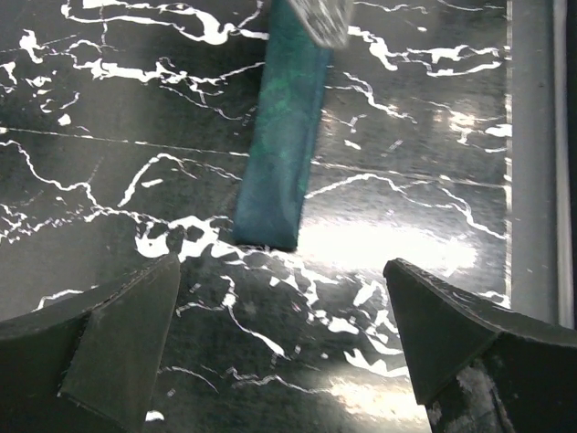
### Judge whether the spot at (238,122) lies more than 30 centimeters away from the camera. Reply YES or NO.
NO

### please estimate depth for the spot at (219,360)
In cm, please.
Looks like 18.2 centimeters.

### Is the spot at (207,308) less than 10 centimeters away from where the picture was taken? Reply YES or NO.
NO

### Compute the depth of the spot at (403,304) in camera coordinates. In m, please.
Approximately 0.129 meters.

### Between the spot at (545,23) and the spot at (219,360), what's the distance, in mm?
Around 276 millimeters, point to point.

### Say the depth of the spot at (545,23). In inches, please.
Looks like 8.6 inches.

